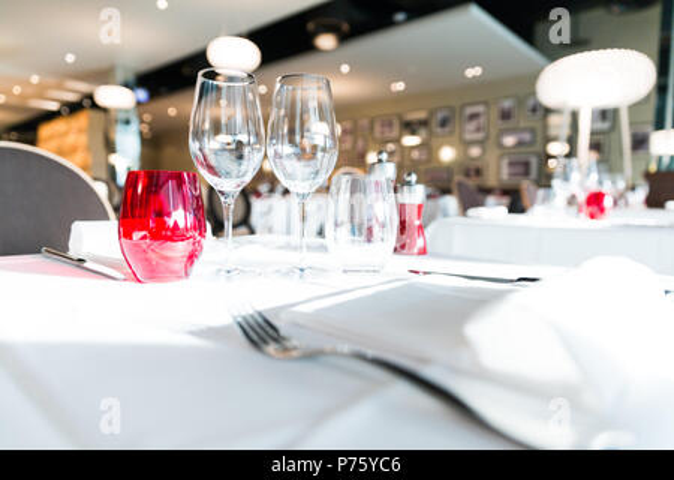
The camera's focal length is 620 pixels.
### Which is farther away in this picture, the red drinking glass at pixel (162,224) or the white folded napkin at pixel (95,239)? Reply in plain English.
Given the red drinking glass at pixel (162,224) and the white folded napkin at pixel (95,239), the farther one from the lens is the white folded napkin.

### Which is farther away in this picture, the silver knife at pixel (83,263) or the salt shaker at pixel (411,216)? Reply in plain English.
Given the silver knife at pixel (83,263) and the salt shaker at pixel (411,216), the farther one from the lens is the salt shaker.

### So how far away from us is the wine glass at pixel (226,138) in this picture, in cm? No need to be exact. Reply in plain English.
The range from the camera to the wine glass at pixel (226,138) is 56 cm.

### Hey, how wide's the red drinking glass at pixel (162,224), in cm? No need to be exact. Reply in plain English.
A grasp on the red drinking glass at pixel (162,224) requires a jaw opening of about 7 cm.

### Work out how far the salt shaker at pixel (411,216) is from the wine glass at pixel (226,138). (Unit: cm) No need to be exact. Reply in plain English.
The straight-line distance between the salt shaker at pixel (411,216) and the wine glass at pixel (226,138) is 27 cm.

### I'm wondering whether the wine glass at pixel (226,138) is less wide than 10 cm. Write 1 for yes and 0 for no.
1

